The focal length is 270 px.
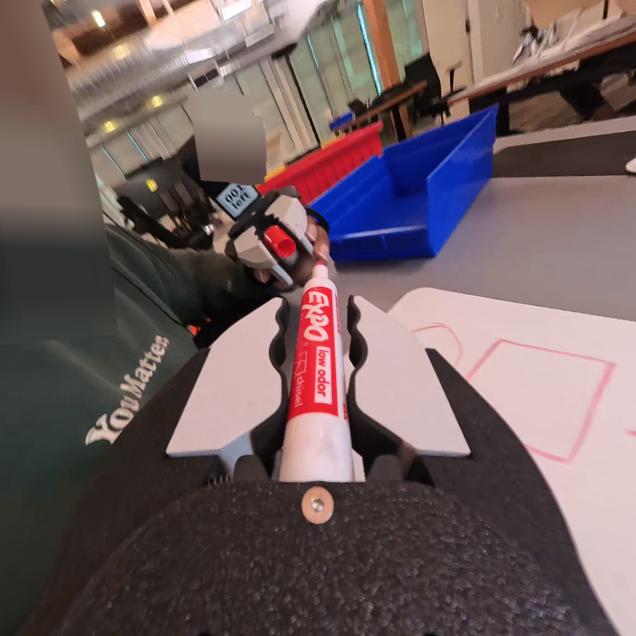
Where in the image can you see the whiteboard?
(516,344)

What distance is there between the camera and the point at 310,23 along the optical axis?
459.3 centimetres

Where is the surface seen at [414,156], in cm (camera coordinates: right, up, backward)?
(19.7, 32.8, -54.4)

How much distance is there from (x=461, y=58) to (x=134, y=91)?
16.539 ft

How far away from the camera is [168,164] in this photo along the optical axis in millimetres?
4756

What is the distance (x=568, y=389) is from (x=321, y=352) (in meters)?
0.181

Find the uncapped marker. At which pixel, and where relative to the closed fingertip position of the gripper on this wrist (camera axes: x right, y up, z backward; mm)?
[318, 396], offset (0, -30, 68)

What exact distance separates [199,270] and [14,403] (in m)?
0.288

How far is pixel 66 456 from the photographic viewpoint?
0.563 ft

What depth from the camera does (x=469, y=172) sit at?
1.248ft

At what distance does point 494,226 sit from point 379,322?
0.344 metres

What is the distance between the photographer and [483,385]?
7.72 inches

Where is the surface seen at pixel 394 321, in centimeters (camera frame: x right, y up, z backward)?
(3.1, -0.1, -10.8)

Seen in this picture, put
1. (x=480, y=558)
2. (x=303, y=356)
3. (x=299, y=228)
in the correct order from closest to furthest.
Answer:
1. (x=480, y=558)
2. (x=303, y=356)
3. (x=299, y=228)

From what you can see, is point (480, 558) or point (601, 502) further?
point (601, 502)

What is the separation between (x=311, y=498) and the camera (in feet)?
0.169

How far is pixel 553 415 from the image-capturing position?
0.164 m

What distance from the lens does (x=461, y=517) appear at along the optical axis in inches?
1.88

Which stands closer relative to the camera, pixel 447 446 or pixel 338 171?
pixel 447 446
